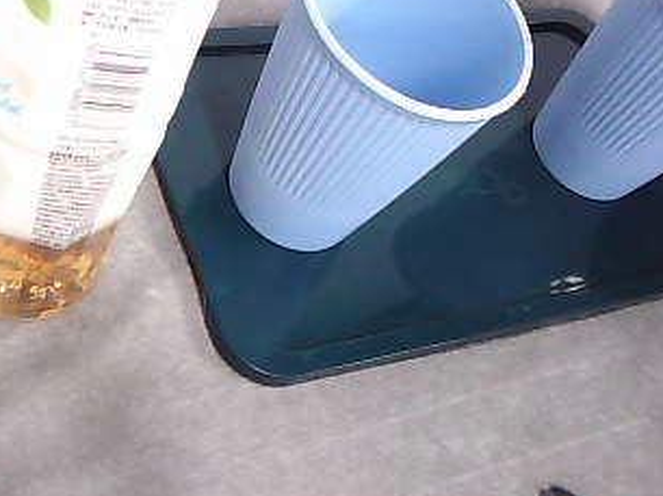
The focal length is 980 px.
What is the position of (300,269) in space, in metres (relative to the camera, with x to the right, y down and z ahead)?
(-0.012, 0.008, 0.380)

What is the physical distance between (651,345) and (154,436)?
22.8 cm

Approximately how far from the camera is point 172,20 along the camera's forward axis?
218mm

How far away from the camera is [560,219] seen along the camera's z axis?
1.470ft

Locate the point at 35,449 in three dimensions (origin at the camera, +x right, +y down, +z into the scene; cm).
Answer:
(-9.6, 6.6, 31.0)

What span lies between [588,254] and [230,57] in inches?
7.01

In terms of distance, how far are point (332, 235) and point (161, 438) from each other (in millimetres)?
102

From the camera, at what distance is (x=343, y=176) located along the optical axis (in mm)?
335

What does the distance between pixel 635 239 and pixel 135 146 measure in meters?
0.28

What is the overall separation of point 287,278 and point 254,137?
0.184 ft

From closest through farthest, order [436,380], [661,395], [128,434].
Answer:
[128,434], [436,380], [661,395]

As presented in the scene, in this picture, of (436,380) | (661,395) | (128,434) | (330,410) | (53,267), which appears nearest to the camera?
(53,267)

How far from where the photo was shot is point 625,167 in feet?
1.45

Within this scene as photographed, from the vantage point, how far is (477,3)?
0.35 metres

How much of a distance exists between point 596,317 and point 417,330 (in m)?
0.10

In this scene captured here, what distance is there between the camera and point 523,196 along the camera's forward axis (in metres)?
0.45

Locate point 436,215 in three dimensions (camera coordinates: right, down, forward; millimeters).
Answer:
(44, -14, 421)

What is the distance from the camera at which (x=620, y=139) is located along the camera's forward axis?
42.7 centimetres

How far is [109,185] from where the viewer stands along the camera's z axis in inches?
10.65

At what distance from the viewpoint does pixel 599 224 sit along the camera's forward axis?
0.46 meters

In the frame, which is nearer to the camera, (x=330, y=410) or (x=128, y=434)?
(x=128, y=434)

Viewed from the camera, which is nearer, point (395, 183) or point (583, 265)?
point (395, 183)

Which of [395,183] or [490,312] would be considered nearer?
[395,183]
